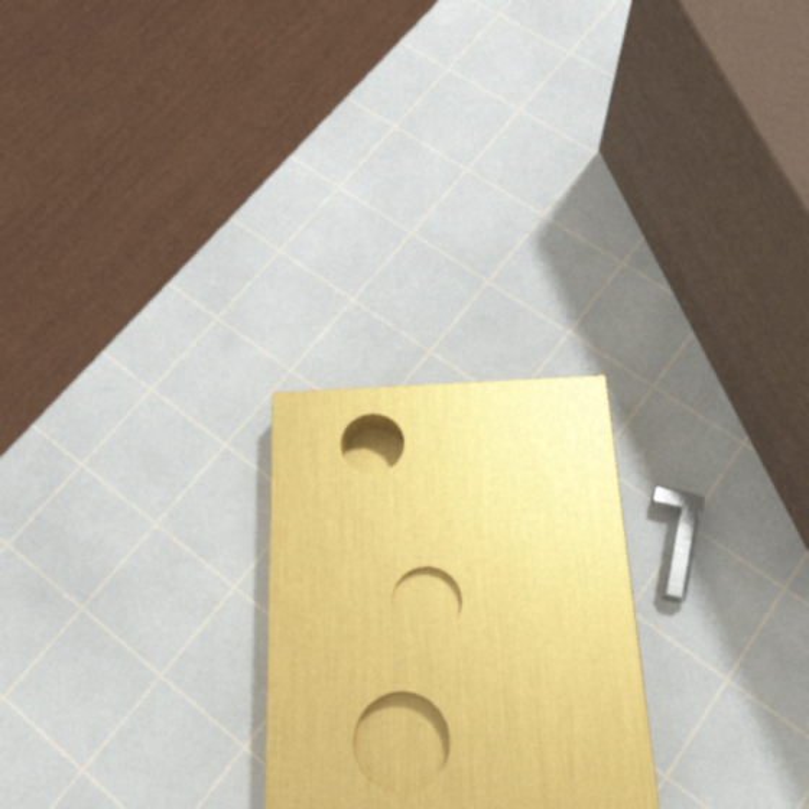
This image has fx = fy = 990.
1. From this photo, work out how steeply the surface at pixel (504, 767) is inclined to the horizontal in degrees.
Approx. 0°.
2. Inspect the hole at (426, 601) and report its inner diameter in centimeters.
Approx. 2 cm.
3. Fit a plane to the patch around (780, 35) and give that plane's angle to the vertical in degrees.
Approx. 90°.
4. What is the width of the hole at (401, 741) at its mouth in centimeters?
Approx. 3 cm.
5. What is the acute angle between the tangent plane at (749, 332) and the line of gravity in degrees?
Approx. 0°.
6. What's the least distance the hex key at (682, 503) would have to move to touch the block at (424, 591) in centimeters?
Approx. 1 cm.
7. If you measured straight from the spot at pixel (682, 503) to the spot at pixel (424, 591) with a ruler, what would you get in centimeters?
Approx. 9 cm.
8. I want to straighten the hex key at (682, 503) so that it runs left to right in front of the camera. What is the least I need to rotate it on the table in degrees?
Approx. 75°.
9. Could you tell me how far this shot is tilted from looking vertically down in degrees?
Approx. 23°.
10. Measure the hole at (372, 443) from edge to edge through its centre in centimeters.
Approx. 2 cm.
